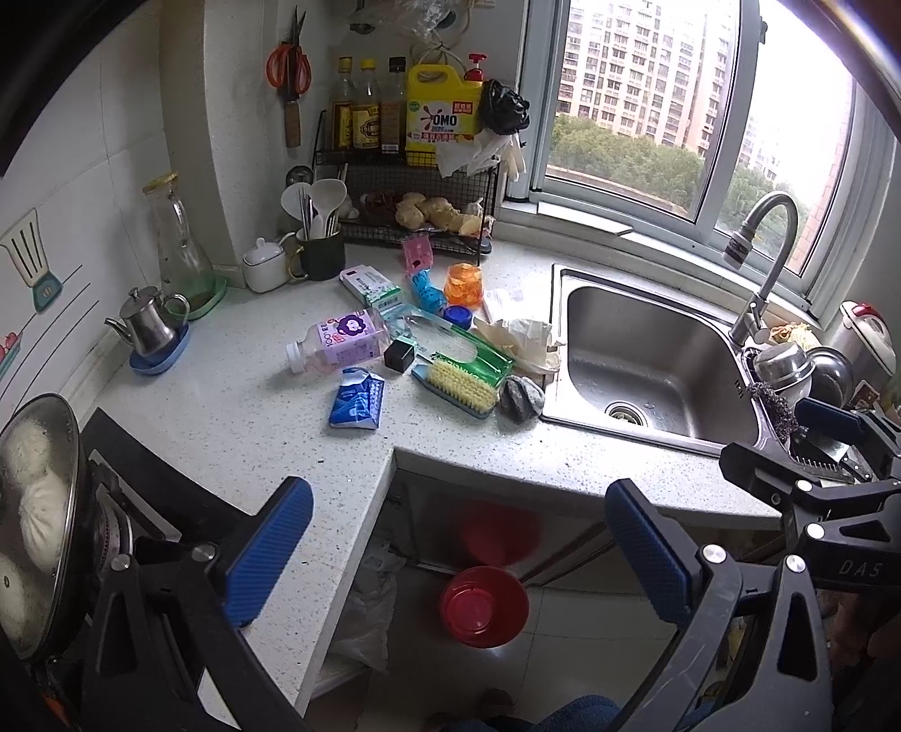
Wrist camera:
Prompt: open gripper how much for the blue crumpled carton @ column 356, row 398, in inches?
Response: 2.3 inches.

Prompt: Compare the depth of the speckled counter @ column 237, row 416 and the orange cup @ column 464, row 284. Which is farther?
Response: The orange cup.

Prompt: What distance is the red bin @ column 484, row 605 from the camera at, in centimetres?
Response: 86.2 centimetres.

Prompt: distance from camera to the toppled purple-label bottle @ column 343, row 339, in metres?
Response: 0.412 metres.

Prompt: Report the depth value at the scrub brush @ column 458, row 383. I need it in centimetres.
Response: 40.9 centimetres.

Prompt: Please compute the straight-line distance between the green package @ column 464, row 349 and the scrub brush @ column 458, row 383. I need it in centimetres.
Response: 9.0 centimetres.

